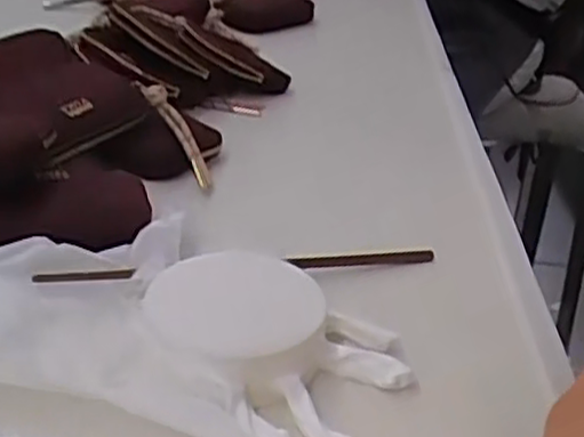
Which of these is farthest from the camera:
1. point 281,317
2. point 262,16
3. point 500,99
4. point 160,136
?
point 500,99

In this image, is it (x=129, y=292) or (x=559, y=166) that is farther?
(x=559, y=166)

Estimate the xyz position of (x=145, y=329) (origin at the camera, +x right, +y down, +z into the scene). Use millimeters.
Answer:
(-75, 57, 419)

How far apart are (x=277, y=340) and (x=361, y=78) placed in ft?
1.731

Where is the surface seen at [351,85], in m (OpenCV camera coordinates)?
(0.063, -0.141, 0.844)

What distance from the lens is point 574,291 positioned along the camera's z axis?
1480 mm

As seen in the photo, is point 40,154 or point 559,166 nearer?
point 40,154

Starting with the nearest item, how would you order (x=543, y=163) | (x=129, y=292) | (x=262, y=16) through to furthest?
1. (x=129, y=292)
2. (x=262, y=16)
3. (x=543, y=163)

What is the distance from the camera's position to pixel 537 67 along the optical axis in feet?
4.502

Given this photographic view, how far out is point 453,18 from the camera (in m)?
1.156

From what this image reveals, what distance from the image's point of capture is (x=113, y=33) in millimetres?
729

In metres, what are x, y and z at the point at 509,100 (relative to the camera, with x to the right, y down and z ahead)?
(0.370, -0.201, 1.350)

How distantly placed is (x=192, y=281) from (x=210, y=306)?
0.023 metres

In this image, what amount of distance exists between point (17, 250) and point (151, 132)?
0.176m

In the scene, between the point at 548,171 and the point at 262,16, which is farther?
the point at 548,171

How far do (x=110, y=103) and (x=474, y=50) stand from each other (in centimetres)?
80.1

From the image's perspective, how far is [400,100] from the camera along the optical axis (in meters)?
0.854

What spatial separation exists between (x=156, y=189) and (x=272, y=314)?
0.211 m

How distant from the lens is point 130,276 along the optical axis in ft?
1.508

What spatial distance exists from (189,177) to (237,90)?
15.3 cm

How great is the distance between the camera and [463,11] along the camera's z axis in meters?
1.171

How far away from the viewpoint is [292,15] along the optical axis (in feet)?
3.229

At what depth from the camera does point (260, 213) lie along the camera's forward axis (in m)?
0.649
